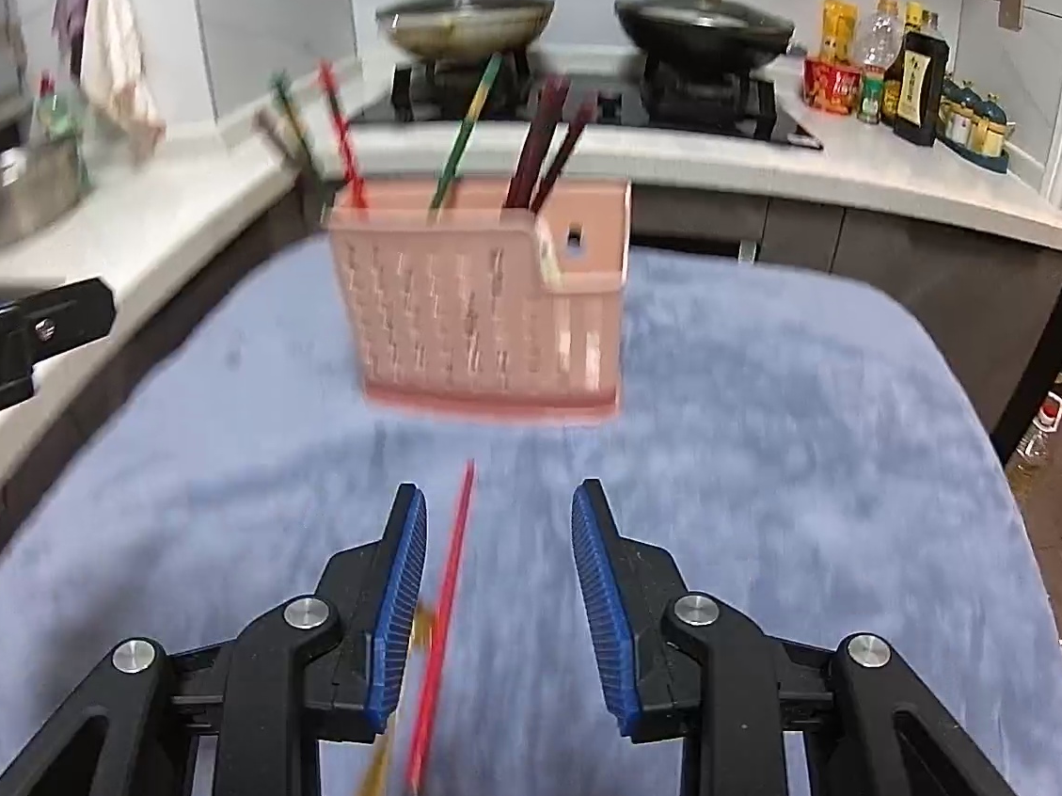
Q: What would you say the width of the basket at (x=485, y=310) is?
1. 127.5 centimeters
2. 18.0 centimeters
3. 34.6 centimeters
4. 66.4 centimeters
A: 2. 18.0 centimeters
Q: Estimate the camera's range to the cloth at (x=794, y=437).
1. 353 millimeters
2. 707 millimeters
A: 1. 353 millimeters
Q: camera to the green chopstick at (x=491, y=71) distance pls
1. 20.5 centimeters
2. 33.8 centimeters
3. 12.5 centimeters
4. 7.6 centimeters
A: 2. 33.8 centimeters
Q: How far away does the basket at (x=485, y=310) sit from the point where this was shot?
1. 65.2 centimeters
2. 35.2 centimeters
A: 2. 35.2 centimeters
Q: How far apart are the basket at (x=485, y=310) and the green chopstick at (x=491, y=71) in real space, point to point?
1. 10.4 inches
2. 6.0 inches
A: 2. 6.0 inches
